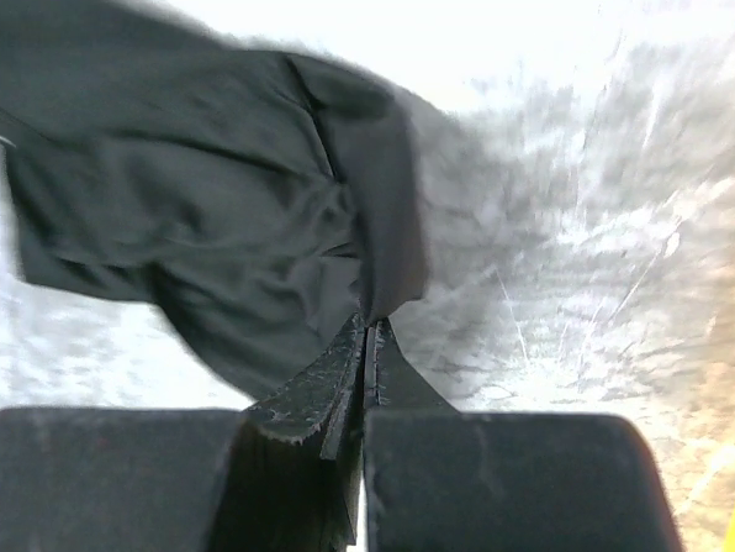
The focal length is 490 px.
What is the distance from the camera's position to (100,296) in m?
0.36

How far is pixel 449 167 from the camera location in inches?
9.85

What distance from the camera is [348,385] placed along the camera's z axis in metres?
0.09

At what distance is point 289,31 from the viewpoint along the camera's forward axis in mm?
261

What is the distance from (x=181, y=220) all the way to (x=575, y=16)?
0.24m

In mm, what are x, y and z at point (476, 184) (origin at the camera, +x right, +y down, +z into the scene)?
(57, -47, 248)

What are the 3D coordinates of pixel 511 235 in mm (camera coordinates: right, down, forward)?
(75, -21, 249)

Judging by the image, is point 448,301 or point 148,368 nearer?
point 448,301

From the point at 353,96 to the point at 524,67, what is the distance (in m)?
0.09

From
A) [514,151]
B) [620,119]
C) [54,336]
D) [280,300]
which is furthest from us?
[54,336]

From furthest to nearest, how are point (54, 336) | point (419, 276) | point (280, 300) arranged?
point (54, 336) → point (280, 300) → point (419, 276)

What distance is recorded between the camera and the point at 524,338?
0.26 m

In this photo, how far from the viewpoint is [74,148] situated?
1.077ft

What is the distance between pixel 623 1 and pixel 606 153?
0.07 meters

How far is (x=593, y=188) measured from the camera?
22.7cm

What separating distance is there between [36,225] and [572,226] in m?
0.36

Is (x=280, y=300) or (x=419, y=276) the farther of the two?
(x=280, y=300)

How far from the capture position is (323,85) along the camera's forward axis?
0.26 m

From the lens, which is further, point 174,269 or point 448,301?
point 174,269

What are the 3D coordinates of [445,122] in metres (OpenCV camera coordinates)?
(0.040, -0.078, 0.245)

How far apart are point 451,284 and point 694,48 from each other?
155 mm

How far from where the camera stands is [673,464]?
0.25 m

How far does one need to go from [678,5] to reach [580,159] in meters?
0.07
